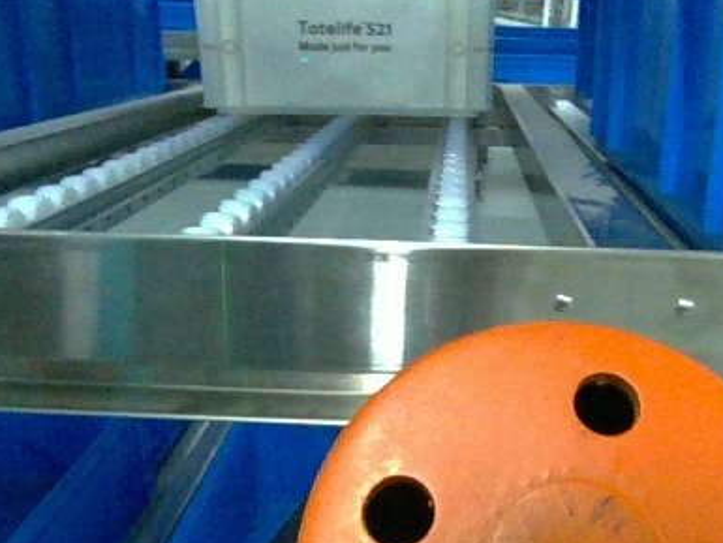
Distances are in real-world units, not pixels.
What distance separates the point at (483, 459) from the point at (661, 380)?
18 mm
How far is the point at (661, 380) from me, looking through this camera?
66 mm
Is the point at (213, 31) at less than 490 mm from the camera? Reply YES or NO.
NO
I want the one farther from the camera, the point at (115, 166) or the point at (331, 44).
the point at (331, 44)
